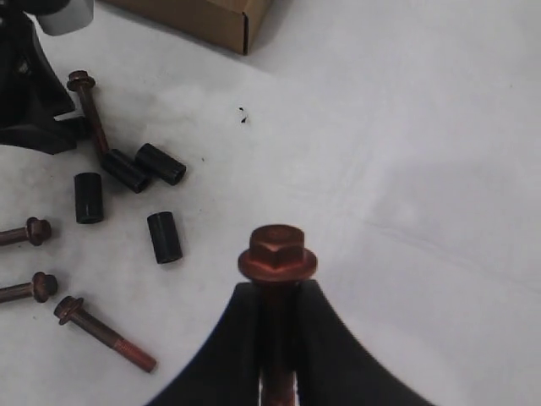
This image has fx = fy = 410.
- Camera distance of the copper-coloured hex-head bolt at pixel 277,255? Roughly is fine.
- 0.09 m
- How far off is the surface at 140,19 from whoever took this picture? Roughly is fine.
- 0.33 m
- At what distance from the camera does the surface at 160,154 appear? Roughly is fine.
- 0.30 m
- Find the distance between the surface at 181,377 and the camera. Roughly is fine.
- 0.07 m
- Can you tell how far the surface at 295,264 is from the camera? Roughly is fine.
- 0.10 m
